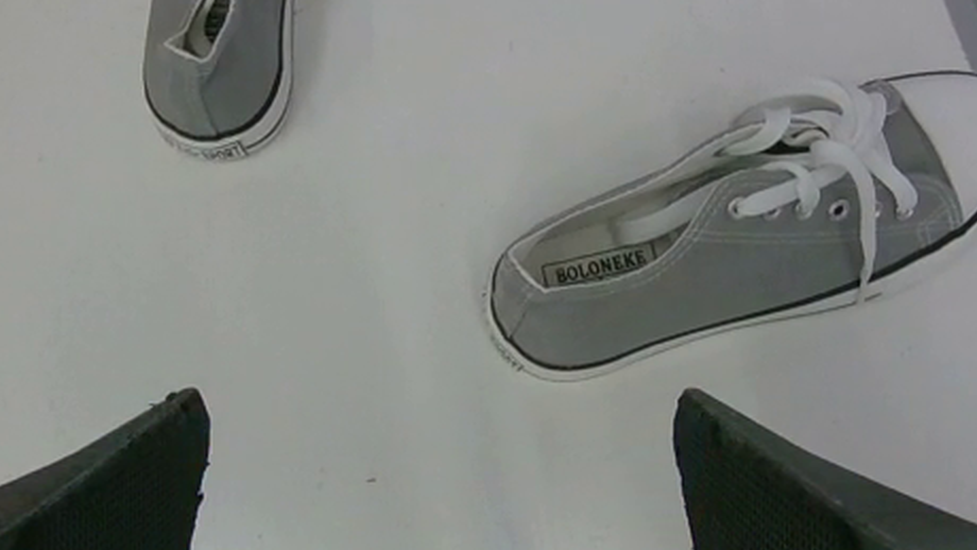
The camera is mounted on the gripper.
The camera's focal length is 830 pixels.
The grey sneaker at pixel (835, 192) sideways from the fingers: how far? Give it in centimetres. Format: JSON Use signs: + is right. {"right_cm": 15.5}
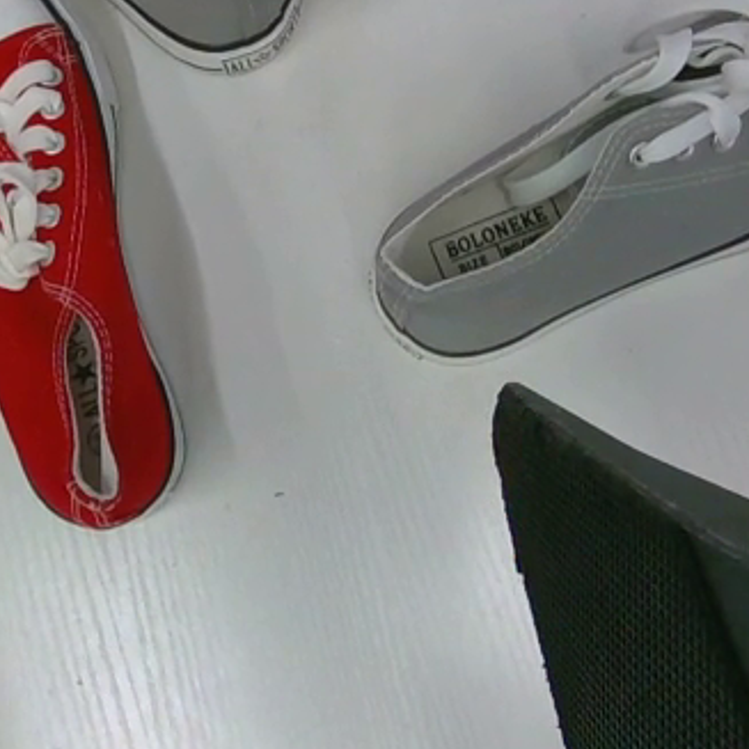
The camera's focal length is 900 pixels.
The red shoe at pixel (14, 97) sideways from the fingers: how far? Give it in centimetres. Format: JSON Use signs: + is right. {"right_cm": -8.8}
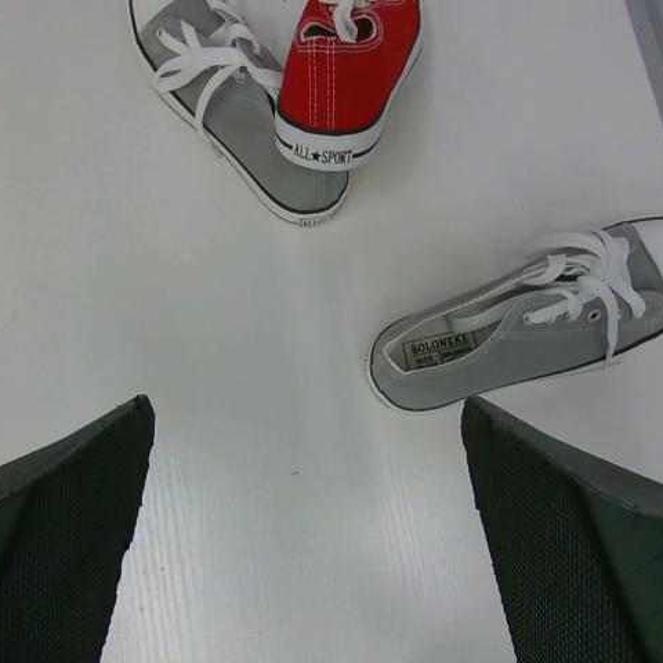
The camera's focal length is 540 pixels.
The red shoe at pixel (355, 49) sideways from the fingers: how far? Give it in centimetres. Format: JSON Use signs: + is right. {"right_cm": 2.7}
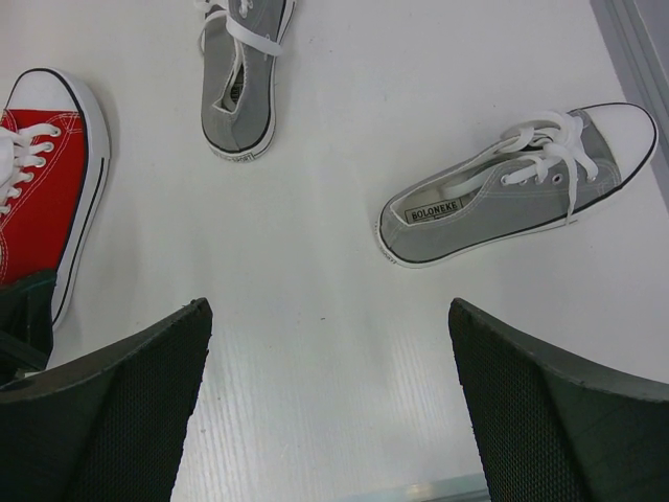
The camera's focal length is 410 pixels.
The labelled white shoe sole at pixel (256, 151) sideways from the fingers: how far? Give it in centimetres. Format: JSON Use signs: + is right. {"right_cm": -6.5}
